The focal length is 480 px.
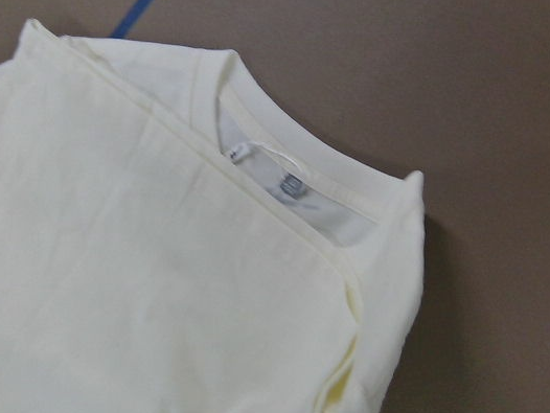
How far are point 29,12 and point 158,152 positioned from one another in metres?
0.168

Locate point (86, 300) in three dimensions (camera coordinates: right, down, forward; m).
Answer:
(-0.136, 0.068, 0.354)

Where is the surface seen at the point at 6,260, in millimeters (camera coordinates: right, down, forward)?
(-208, 42, 381)

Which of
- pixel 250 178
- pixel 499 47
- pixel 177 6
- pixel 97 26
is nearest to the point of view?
pixel 499 47

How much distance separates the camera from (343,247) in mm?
303

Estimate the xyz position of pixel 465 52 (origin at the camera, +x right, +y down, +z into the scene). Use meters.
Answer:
(0.114, -0.092, 0.285)

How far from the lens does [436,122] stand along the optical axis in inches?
11.40

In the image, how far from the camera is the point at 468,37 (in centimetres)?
28.4

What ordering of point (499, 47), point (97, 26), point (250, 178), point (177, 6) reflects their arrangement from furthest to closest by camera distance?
point (97, 26) > point (177, 6) > point (250, 178) > point (499, 47)

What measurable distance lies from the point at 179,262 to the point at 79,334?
0.092m

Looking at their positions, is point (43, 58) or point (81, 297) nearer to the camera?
point (81, 297)

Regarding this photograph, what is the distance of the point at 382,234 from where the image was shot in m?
0.255

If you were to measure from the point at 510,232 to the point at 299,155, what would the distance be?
13.6 cm

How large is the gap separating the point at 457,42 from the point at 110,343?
302mm

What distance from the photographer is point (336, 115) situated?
30.8 cm

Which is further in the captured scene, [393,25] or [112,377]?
[112,377]

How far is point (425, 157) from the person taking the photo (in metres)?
0.291

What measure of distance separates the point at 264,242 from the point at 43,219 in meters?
0.177

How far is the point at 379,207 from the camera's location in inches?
11.73

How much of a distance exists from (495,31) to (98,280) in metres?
0.309

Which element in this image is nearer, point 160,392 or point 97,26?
point 160,392

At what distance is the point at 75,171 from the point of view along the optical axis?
0.364 metres

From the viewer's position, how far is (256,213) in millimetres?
321
